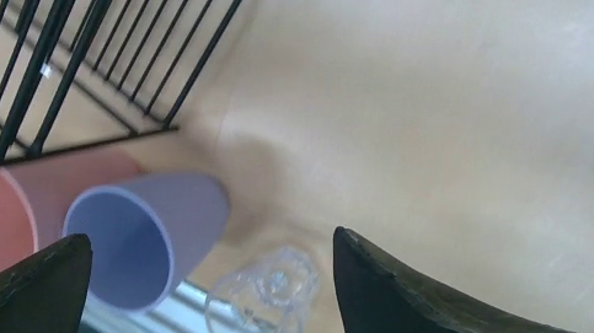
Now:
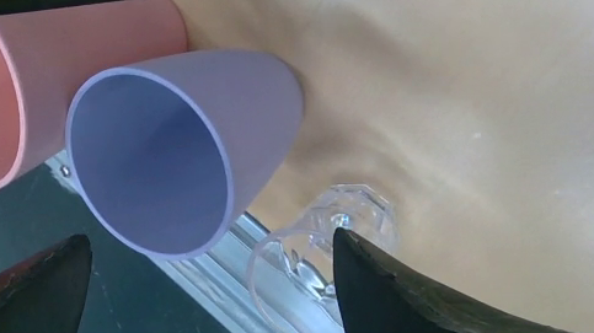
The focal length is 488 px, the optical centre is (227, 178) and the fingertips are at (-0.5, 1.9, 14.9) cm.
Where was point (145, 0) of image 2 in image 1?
[105, 150]
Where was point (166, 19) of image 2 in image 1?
[121, 161]
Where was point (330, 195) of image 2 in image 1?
[261, 259]
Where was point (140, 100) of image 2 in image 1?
[110, 210]
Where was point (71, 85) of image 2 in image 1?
[65, 206]
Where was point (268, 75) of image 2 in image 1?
[197, 183]
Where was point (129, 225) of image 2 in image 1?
[109, 296]
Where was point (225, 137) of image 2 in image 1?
[168, 225]
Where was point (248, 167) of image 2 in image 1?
[186, 244]
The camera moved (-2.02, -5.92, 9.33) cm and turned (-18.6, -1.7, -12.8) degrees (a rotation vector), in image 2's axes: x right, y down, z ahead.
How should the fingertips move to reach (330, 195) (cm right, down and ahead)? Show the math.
Match in image 1: (261, 259)
Lens distortion: small
Without the rotation = (261, 259) rotated by (18.6, 1.7, 12.8) degrees = (274, 108)
Disparity in y = 108 − 195 = -87 px
Pixels from centre = 108 − 178 = -70 px
Depth = (focal length × move down − pixels from centre × move ahead) / disparity = (488 × (-5.92) − (-70) × 9.33) / (-87) = (-2888.96 − (-653.1)) / (-87) = -2235.86 / (-87) = 25.7 cm
Right of the camera = (x − centre x) × depth / focal length = (330 − 227) × 25.7 / 488 = 5.4 cm
Down from the camera = (y − centre y) × depth / focal length = (195 − 178) × 25.7 / 488 = 0.9 cm
From the fingertips = (right, down, depth) − fingertips = (5.4, 0.9, 25.7) − (-0.5, 1.9, 14.9) = (5.9, -1.0, 10.8) cm
If I closed now, would that point be between the fingertips? no
